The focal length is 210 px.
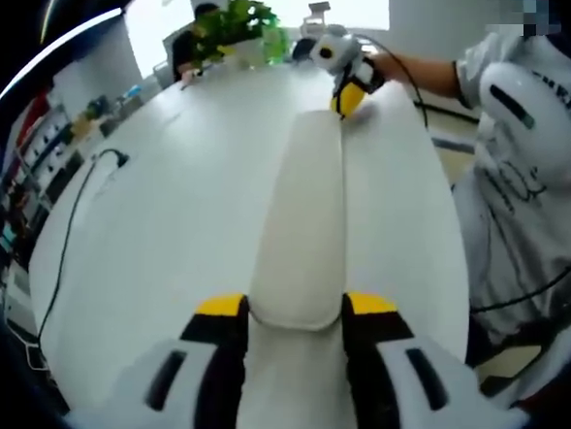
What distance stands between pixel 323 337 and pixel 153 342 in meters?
0.144

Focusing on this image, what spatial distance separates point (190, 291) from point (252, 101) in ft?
1.247

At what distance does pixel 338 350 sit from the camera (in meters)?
0.108

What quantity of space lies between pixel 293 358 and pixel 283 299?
0.044 meters

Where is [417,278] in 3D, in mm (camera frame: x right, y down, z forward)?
(98, 49, 125)

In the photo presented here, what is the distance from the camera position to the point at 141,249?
188 millimetres

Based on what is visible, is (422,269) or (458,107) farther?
(458,107)

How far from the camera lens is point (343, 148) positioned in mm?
227

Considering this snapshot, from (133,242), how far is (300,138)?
0.772 feet

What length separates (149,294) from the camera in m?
0.153

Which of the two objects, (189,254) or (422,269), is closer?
(422,269)

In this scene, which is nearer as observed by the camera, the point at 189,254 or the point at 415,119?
the point at 189,254

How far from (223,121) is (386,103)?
304 mm

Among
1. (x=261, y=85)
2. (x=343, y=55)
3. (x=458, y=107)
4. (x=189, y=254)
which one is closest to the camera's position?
(x=189, y=254)

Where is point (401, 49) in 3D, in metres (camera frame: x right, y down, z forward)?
(1.223, -1.762, 1.365)

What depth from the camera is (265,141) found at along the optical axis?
0.872 ft

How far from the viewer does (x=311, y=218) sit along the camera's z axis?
0.151m

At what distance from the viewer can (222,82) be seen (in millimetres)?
575

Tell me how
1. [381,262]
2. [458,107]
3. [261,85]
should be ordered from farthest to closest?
1. [458,107]
2. [261,85]
3. [381,262]

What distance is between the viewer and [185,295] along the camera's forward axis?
0.489ft

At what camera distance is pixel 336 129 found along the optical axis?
0.218m

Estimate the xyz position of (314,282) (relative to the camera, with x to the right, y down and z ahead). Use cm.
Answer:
(1.8, 4.3, 12.2)

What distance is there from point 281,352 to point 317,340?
2.6 centimetres
